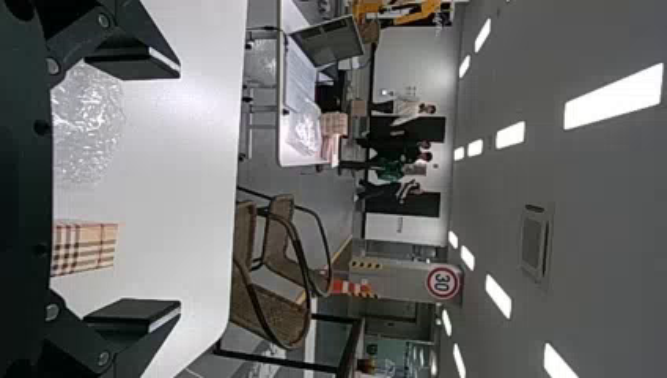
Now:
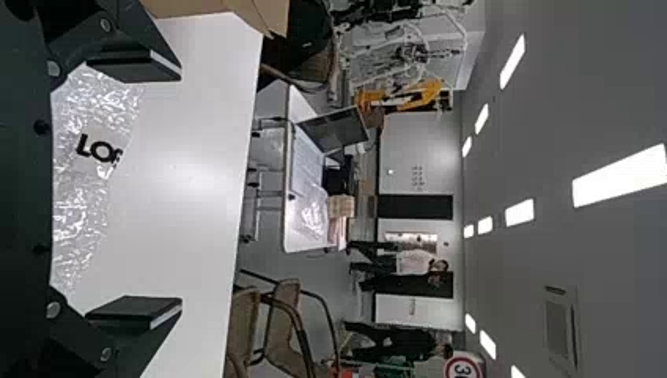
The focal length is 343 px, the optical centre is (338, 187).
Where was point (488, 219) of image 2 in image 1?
[478, 142]
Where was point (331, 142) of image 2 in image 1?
[324, 56]
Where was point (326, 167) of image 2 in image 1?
[319, 83]
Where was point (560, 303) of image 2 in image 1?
[538, 220]
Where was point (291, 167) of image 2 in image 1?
[285, 81]
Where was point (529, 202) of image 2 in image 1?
[520, 125]
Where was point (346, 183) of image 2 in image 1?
[340, 100]
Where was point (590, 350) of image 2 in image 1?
[557, 260]
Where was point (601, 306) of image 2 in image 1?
[573, 222]
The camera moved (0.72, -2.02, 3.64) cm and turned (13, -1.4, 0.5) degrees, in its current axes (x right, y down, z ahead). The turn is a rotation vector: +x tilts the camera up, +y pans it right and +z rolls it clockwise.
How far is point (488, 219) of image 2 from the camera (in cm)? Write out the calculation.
Same point in image 1: (478, 142)
Lens distortion: small
With the camera's turn undone = (478, 142) rotated by (-13, 1.4, -0.5) degrees = (487, 219)
Disparity in x = 487 - 488 = -1 px, too small to triangulate
Depth by eye: about 701.0 cm
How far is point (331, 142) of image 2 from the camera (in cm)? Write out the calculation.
Same point in image 1: (324, 56)
Lens distortion: small
With the camera's turn undone = (324, 56) rotated by (-13, 1.4, -0.5) degrees = (332, 140)
Disparity in y = 140 - 142 = -2 px, too small to triangulate
Depth by eye: about 145.8 cm
